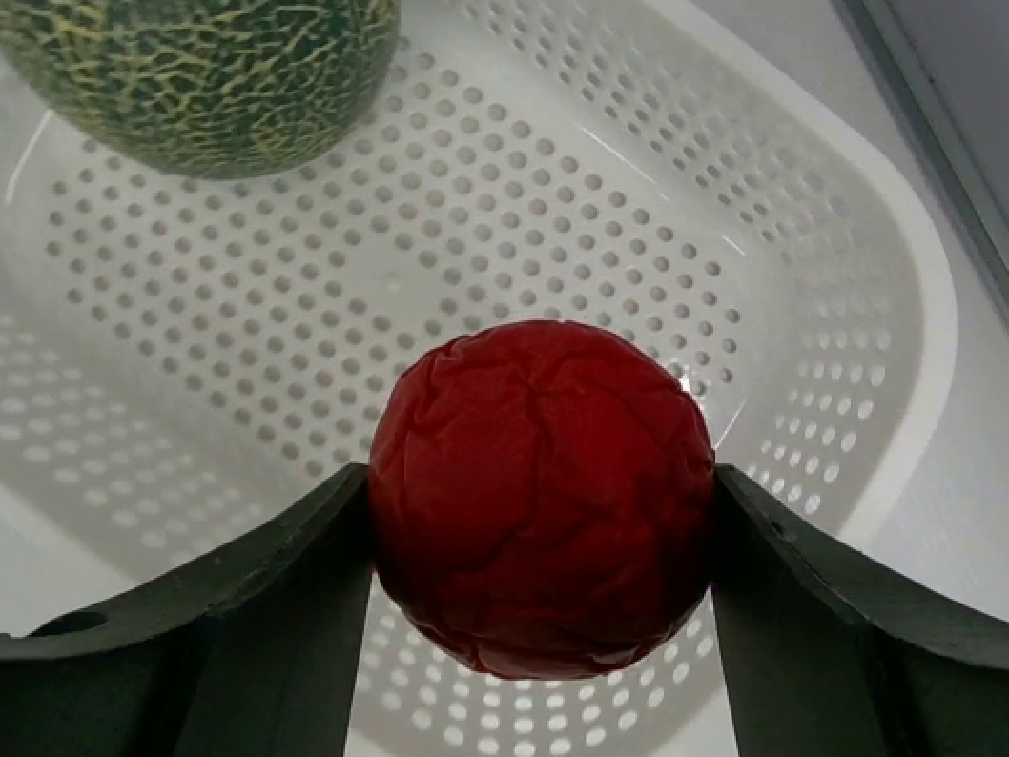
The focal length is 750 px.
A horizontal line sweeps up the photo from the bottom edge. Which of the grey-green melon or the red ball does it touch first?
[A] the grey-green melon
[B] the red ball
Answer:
[B]
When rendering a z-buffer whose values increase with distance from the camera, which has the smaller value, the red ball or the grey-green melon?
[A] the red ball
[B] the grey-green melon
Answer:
[A]
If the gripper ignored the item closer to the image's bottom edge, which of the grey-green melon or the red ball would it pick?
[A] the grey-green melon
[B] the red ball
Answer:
[A]
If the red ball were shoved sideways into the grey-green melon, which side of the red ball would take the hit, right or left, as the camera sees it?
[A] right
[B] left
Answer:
[B]
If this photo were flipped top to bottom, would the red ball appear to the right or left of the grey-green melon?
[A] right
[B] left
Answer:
[A]
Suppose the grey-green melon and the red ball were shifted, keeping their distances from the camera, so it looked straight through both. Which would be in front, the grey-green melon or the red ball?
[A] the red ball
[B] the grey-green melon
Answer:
[A]
